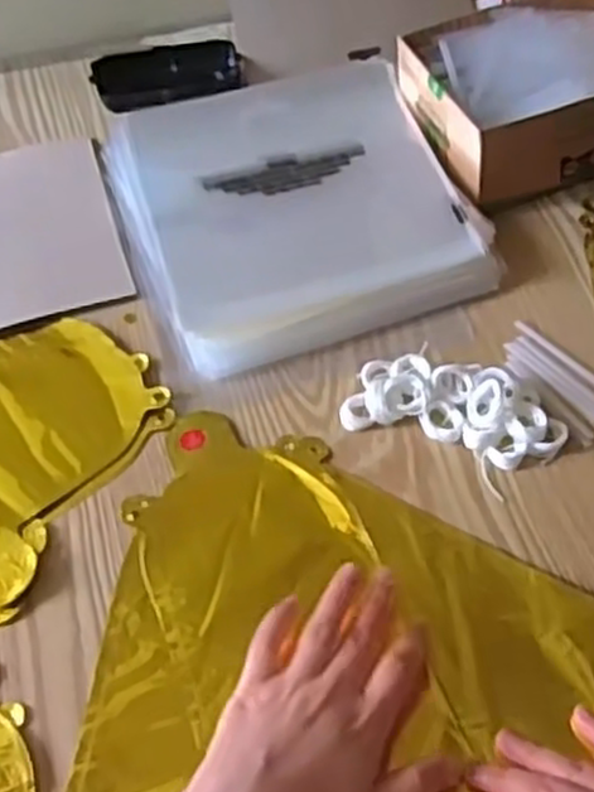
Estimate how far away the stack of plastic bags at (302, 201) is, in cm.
63.8
